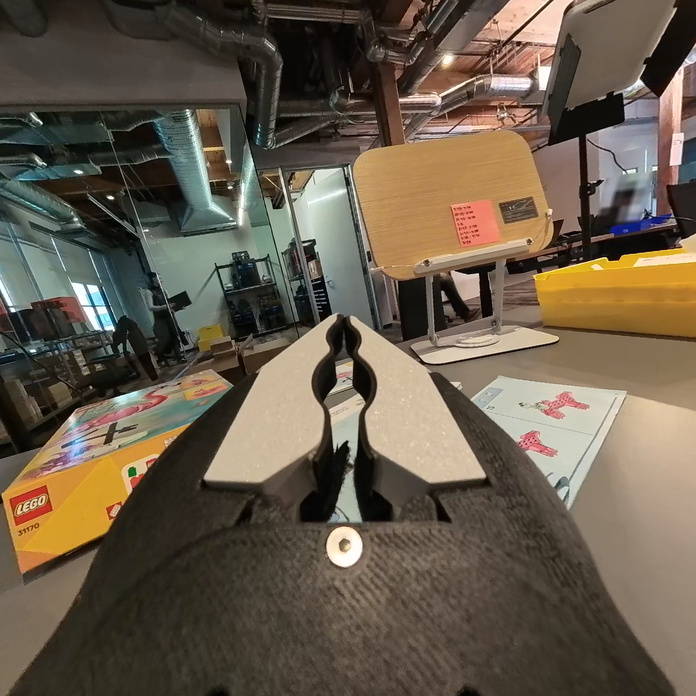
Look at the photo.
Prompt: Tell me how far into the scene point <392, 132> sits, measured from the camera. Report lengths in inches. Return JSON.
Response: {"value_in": 111.4}

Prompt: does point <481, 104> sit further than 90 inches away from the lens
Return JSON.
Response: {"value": true}

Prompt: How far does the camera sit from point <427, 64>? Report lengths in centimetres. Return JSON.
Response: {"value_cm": 276.3}

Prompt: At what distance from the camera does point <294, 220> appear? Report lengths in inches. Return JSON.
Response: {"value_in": 155.1}

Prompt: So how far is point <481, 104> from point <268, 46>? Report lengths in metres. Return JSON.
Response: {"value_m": 3.770}

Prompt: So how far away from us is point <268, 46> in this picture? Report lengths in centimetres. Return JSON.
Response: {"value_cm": 219.5}

